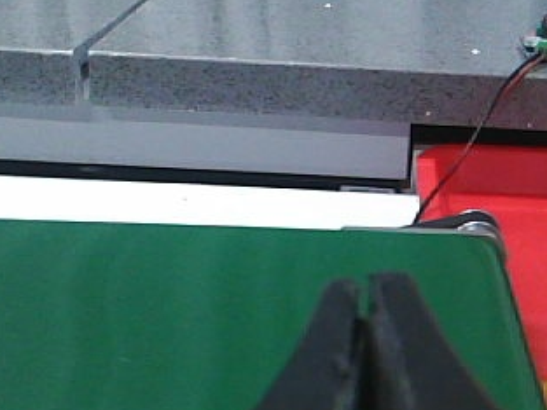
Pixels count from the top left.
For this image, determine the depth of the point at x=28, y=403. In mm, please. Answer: 312mm
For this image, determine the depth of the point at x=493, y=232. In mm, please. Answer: 414mm
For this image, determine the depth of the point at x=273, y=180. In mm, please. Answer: 621mm
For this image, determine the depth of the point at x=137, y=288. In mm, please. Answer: 373mm
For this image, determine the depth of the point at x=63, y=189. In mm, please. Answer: 617mm
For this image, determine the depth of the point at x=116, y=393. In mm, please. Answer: 316mm
